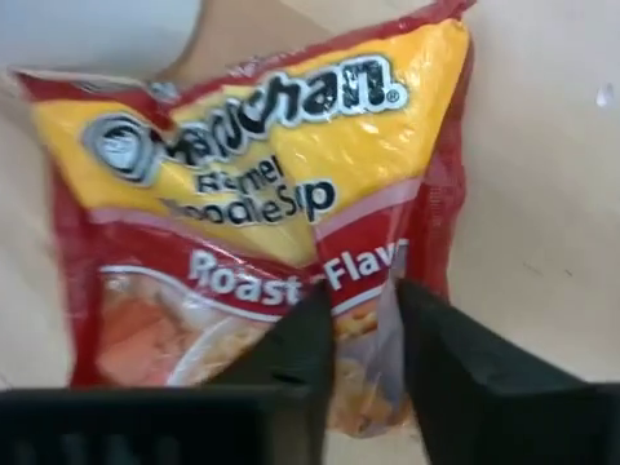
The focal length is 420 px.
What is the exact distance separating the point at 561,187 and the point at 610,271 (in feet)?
0.086

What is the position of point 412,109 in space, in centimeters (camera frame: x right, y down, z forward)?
(2.3, -2.8, 9.5)

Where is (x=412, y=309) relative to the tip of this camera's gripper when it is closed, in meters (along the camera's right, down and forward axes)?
(0.005, -0.002, -0.021)

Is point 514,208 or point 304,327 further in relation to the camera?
point 514,208

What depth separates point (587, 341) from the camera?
113 mm

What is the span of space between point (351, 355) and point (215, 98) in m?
0.074

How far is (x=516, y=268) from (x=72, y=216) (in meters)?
0.138

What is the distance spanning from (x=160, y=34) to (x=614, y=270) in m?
0.151

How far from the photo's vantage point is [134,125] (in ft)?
0.408

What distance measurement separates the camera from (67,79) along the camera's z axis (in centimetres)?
13.2

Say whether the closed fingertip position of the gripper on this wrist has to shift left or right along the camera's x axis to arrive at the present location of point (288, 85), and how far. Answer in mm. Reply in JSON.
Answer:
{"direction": "left", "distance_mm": 22}

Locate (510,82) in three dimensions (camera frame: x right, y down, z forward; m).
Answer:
(0.055, -0.042, 0.113)

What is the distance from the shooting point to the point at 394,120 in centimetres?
9.5

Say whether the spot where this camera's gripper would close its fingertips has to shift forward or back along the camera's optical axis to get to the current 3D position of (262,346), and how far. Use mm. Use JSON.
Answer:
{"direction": "back", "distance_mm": 38}

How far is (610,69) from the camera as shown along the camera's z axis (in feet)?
0.338

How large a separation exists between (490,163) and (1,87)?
0.688 feet

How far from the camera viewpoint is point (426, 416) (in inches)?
3.18

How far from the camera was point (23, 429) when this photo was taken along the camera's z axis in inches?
1.41

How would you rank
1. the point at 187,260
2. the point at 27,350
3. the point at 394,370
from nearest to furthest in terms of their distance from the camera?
the point at 394,370 → the point at 187,260 → the point at 27,350

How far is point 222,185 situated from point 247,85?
27mm

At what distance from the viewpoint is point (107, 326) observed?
140mm

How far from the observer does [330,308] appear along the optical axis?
0.087m

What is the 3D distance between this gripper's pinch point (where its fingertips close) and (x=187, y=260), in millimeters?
56

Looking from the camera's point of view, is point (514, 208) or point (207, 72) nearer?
point (514, 208)

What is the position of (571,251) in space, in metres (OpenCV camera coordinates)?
(0.072, 0.005, 0.112)

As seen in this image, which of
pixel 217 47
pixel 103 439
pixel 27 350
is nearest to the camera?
pixel 103 439

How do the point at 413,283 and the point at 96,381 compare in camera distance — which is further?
the point at 96,381
